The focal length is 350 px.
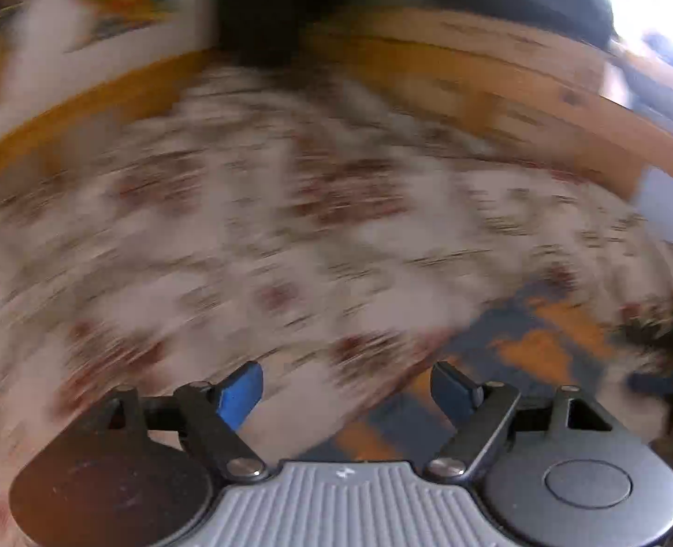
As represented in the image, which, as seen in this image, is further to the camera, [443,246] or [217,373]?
[443,246]

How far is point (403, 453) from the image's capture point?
227 mm

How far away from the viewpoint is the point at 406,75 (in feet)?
1.644

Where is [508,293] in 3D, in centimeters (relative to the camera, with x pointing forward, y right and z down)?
(31.3, 17.0, 1.9)

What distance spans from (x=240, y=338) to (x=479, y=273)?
245mm

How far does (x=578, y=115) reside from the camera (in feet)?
1.130

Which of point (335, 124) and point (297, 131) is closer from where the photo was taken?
point (297, 131)

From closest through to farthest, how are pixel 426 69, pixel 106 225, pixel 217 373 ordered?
pixel 217 373, pixel 106 225, pixel 426 69

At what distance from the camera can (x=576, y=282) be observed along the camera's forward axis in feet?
0.911

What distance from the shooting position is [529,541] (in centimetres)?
3.3

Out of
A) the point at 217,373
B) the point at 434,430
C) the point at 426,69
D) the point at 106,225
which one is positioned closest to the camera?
the point at 434,430

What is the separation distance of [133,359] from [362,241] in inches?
10.63

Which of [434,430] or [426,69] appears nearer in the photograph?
[434,430]

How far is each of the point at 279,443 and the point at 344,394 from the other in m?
0.064

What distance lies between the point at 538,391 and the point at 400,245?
0.208 metres

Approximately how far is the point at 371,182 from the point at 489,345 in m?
0.236

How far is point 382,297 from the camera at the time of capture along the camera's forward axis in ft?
1.066

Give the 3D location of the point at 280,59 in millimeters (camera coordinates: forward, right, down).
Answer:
(430, -84, -312)

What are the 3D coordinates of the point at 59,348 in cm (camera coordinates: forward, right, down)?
(28.7, -31.1, 8.0)

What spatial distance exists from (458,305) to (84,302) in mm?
399

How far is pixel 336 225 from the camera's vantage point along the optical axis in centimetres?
39.2

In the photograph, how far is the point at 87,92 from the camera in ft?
1.440

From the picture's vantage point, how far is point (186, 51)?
571 mm
